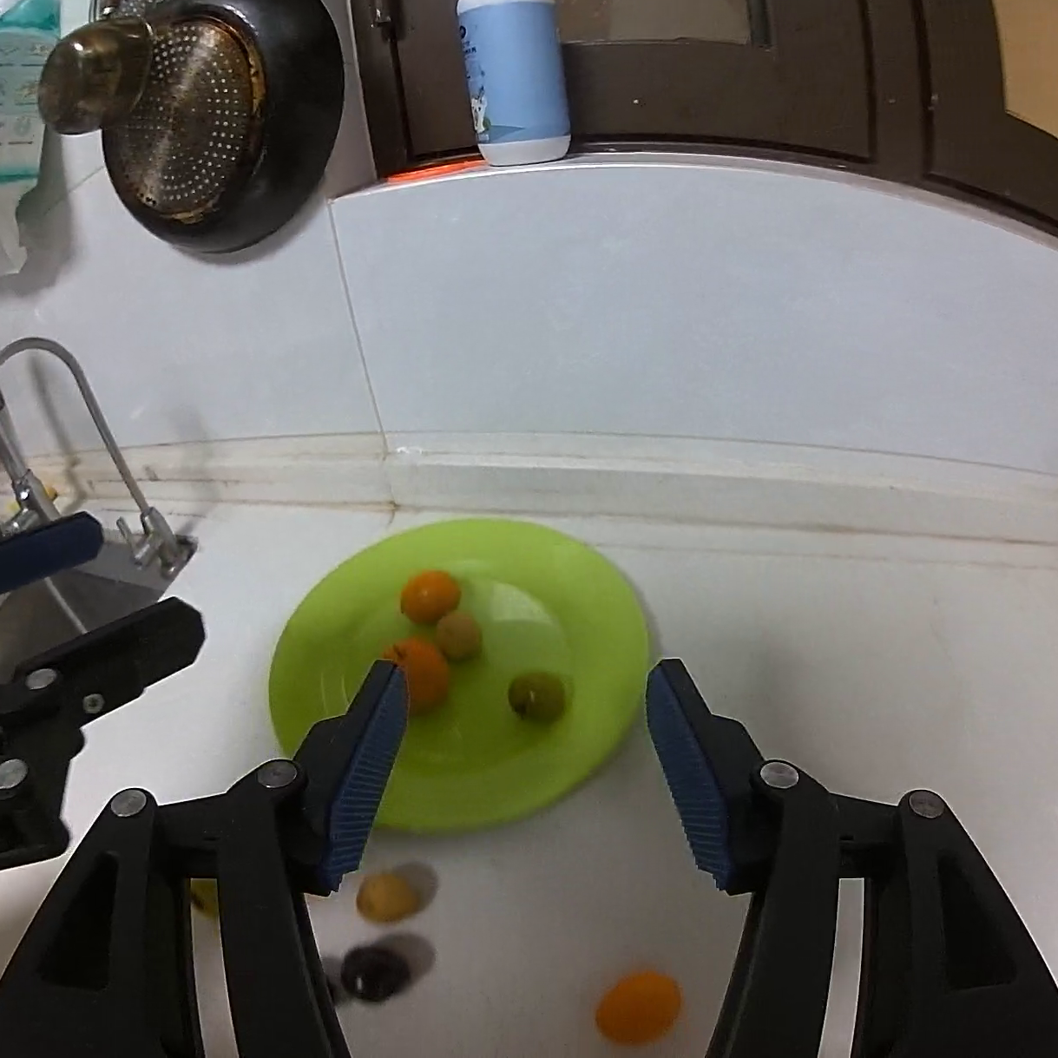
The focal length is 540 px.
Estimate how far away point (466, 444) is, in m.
0.397
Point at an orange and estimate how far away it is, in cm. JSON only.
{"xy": [430, 594], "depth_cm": 31.2}
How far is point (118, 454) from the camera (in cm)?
35.5
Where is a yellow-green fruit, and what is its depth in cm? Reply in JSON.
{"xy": [386, 899], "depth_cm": 17.9}
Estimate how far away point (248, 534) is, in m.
0.429
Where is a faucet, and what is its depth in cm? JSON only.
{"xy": [160, 546], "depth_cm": 40.8}
